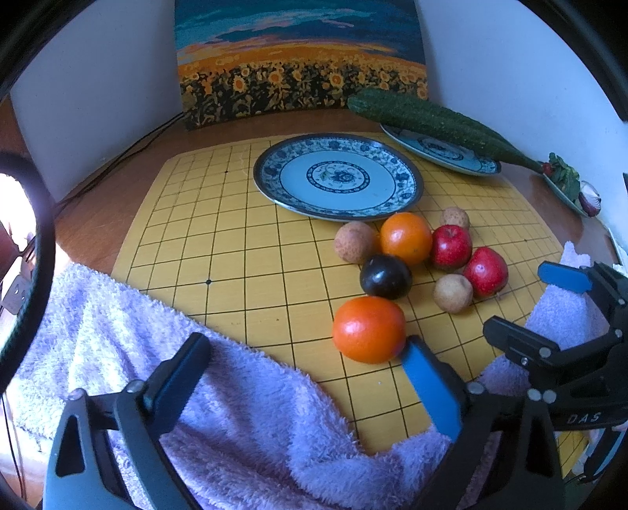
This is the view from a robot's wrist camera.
What's the distance from my viewpoint to the surface at column 386, row 303?
1. 4 inches
2. 3 inches
Answer: 1.
What's the distance from my viewpoint to the surface at column 262, row 120?
1. 5 inches
2. 13 inches
3. 8 inches
4. 21 inches
Answer: 2.
What's the distance from my viewpoint to the surface at column 259, row 393?
1. 7 inches
2. 4 inches
Answer: 2.
What's the distance from my viewpoint to the surface at column 172, row 436?
1. 5 inches
2. 2 inches
3. 3 inches
4. 7 inches
Answer: 3.
What's the distance from my viewpoint to the surface at column 104, row 286?
1. 8 inches
2. 3 inches
3. 5 inches
4. 2 inches
Answer: 3.
What's the distance from my viewpoint to the surface at column 122, row 167?
1. 7 inches
2. 5 inches
3. 11 inches
Answer: 3.
Work out how far the surface at column 227, row 92 is from the camera's viewpoint.
1. 23 inches
2. 12 inches
Answer: 2.
